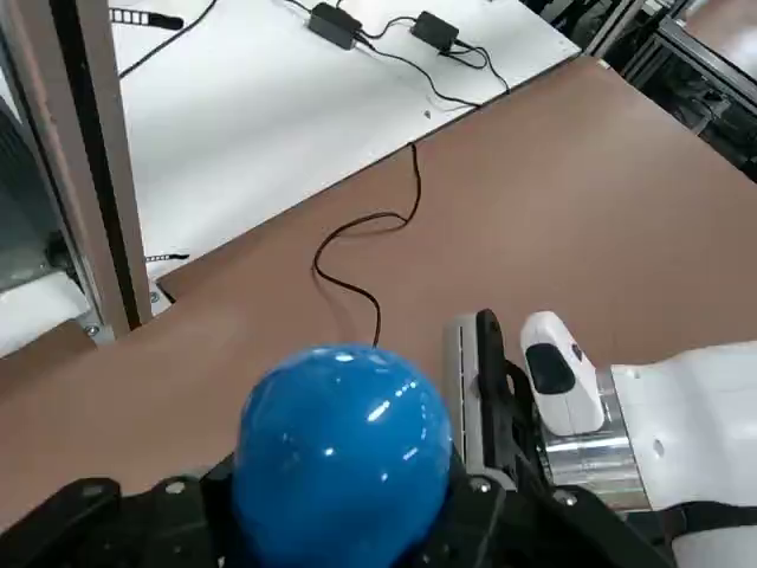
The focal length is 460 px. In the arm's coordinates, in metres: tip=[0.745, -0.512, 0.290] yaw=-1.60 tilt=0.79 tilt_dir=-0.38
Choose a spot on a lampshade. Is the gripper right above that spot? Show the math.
Lampshade: pixel (341, 454)
Where the gripper would land: (356, 439)
Offset right in the picture: about -0.017 m
Offset up in the picture: about -0.020 m
Picture right, in the arm's axes = (cos(yaw), sin(yaw)) = (cos(-1.60), sin(-1.60)) = (-0.029, -1.000)
Picture up, in the arm's axes = (-sin(yaw), cos(yaw)) = (1.000, -0.029)
Move = offset right * picture right + offset up * picture up = -0.017 * (-0.029, -1.000) + (-0.020) * (1.000, -0.029) = (-0.020, 0.018) m
Goal = tip + move = (0.745, -0.512) + (-0.020, 0.018) = (0.725, -0.494) m
Distance to move = sqrt((-0.020)^2 + 0.018^2) = 0.027 m
Lined up (within 0.02 m)? 0.027 >= 0.02, so no
